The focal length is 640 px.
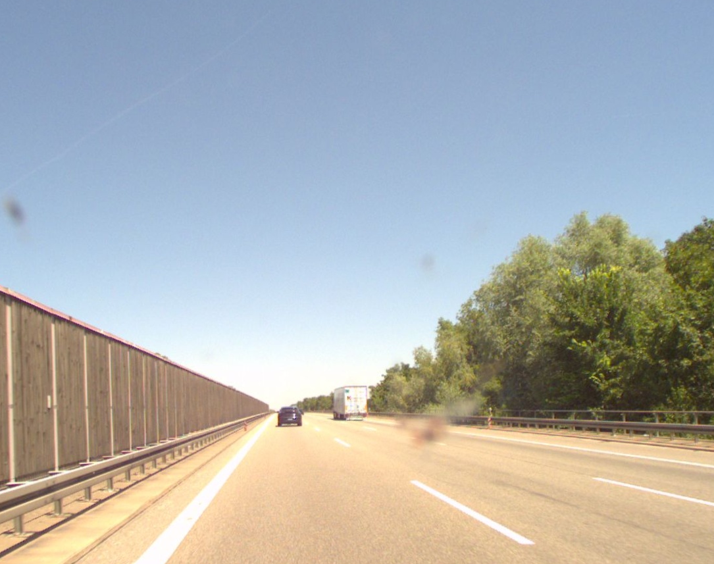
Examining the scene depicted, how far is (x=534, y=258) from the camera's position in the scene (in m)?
47.1

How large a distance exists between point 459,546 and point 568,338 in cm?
3429

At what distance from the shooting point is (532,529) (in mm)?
7801

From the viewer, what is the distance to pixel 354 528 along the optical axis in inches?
303

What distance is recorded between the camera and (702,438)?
74.4 feet

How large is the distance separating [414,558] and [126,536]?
343 cm

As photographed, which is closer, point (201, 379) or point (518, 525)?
point (518, 525)

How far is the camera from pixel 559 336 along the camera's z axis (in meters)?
38.2

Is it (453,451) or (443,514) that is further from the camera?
(453,451)

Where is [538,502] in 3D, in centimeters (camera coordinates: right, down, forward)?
(282, 346, 1010)

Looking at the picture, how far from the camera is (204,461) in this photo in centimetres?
1705

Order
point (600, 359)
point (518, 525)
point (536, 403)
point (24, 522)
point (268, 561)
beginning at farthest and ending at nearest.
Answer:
point (536, 403) → point (600, 359) → point (518, 525) → point (24, 522) → point (268, 561)

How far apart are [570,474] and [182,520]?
10.1m

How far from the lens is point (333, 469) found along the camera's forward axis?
15420 mm

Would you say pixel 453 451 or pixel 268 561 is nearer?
pixel 268 561

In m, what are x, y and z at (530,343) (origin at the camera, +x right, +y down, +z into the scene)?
(11.83, 4.57, 46.91)

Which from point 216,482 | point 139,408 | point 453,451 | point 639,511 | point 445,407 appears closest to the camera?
point 639,511

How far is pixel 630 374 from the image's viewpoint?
3239 cm

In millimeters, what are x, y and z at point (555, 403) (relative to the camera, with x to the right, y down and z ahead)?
(11228, 7121, 38303)

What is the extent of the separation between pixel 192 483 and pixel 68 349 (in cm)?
367

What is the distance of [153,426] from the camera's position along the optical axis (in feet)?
65.2

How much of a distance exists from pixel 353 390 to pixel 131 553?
6712 centimetres

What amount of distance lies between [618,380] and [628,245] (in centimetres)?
1611
